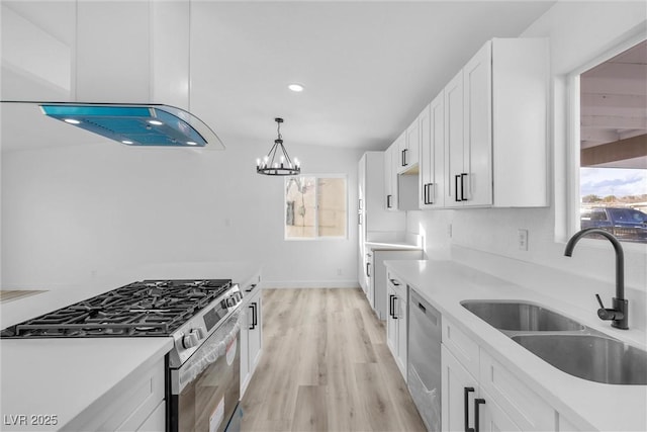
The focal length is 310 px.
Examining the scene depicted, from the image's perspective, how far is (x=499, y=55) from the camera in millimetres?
1600

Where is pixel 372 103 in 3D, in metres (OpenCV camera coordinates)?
(0.54, -1.24, 3.45)

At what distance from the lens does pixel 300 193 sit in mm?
5762

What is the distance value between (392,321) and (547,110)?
192 cm

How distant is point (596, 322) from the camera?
125cm

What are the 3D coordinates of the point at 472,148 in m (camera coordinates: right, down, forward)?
(0.87, -0.40, 1.83)

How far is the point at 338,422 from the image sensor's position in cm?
202

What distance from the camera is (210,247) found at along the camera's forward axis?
568 centimetres

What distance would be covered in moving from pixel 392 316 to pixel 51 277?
6.47 m

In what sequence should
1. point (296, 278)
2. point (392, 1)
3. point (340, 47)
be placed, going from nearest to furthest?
point (392, 1) → point (340, 47) → point (296, 278)

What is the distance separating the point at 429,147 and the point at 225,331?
2.05 meters

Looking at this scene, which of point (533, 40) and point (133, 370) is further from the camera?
point (533, 40)

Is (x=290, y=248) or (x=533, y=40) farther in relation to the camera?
(x=290, y=248)

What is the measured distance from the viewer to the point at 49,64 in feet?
8.93

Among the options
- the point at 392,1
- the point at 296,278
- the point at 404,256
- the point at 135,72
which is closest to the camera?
the point at 135,72

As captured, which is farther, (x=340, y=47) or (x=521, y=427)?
(x=340, y=47)

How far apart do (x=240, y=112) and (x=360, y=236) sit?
8.68 feet

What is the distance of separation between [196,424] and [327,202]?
472cm

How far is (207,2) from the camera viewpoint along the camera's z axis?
200 cm

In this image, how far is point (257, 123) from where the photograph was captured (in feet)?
15.4

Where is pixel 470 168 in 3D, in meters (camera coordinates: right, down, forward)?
(0.88, -0.28, 1.86)

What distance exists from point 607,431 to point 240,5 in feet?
8.25

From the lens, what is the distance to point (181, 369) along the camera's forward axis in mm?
1088
